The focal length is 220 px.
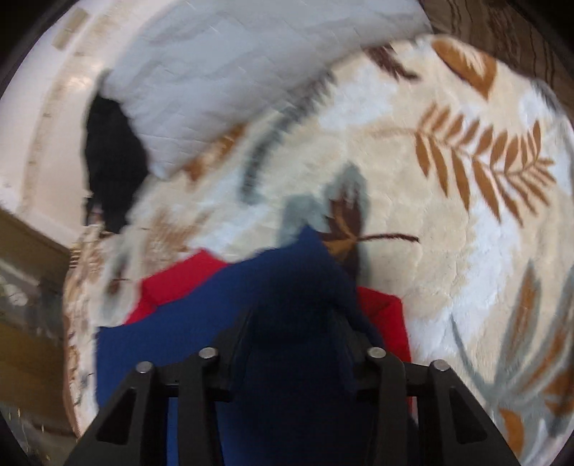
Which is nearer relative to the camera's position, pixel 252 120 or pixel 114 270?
pixel 252 120

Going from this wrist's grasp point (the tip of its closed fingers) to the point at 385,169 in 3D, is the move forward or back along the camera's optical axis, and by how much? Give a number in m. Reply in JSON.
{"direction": "forward", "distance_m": 0.024}

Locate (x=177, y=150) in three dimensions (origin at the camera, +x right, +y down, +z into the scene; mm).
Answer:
(-166, -151, 266)

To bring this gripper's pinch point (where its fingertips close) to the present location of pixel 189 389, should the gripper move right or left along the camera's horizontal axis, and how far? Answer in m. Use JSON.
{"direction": "left", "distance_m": 0.034}

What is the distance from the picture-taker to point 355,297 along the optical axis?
0.121 meters

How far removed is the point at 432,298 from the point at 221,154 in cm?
30.2

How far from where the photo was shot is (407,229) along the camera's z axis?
13.1cm

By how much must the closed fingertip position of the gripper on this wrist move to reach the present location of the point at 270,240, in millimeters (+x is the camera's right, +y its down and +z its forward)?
(-19, -47, 56)

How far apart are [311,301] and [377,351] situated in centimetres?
6.0

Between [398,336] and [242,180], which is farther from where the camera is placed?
[242,180]

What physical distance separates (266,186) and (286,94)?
0.512 feet

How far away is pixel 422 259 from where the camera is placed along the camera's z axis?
0.391 feet

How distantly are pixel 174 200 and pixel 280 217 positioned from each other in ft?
0.693

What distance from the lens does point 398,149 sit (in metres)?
0.153

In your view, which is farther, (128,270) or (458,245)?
(128,270)

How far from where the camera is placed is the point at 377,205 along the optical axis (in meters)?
0.147

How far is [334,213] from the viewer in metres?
0.163

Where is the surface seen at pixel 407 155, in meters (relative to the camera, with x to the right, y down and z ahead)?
(0.094, -0.079, 0.148)

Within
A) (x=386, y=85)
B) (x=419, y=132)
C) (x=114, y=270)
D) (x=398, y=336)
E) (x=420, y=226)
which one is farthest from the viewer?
(x=114, y=270)

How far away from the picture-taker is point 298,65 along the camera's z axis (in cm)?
21.4

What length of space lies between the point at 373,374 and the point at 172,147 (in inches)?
13.54

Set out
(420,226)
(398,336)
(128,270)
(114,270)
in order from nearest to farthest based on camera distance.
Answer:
(398,336) < (420,226) < (128,270) < (114,270)

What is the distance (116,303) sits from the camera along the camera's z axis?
292mm

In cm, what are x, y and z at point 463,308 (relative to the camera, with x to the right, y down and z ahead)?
(9.8, 3.1, 9.5)

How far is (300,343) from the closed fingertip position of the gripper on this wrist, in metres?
0.019

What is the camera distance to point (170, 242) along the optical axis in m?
0.265

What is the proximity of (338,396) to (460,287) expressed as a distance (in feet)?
0.308
